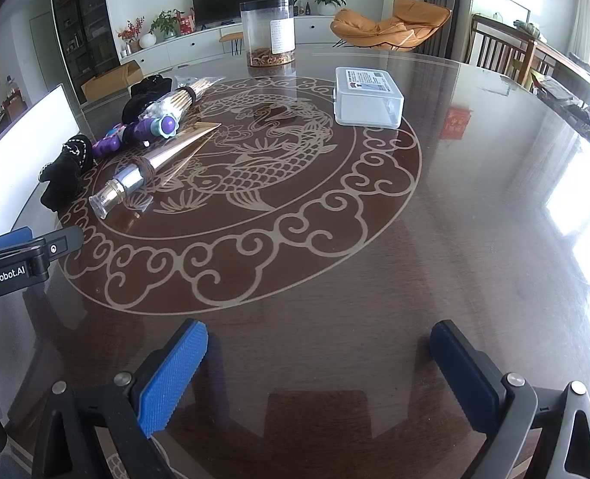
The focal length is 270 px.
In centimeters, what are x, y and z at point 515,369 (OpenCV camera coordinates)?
(10.9, 6.5, 8.6)

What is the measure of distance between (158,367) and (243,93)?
305 mm

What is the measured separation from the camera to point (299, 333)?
0.371ft

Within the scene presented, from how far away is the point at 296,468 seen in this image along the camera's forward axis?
77 millimetres

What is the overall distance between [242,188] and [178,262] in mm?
65

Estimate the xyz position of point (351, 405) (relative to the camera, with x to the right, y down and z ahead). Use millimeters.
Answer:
(22, 68, 92)

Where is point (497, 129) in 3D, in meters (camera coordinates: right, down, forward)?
(0.234, -0.133, 0.225)

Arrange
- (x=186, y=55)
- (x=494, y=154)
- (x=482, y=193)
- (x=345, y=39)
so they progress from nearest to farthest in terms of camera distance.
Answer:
(x=482, y=193), (x=494, y=154), (x=345, y=39), (x=186, y=55)

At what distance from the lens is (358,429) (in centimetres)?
8.5

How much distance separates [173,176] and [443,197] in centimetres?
20.0

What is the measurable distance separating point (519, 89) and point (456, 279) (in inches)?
24.07

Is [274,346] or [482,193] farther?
[482,193]

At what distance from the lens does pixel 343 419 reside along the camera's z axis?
0.088m

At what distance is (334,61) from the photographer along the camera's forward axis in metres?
0.361

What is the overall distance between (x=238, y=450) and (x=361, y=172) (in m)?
0.178

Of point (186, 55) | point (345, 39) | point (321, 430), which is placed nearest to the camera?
point (321, 430)

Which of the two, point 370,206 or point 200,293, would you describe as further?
point 370,206

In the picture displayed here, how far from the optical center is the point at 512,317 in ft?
0.338

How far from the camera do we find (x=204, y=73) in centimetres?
37.7

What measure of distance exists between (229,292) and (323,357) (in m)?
0.055

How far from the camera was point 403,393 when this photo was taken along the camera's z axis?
9.2 centimetres

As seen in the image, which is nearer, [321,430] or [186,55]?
[321,430]

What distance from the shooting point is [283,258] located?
138 millimetres
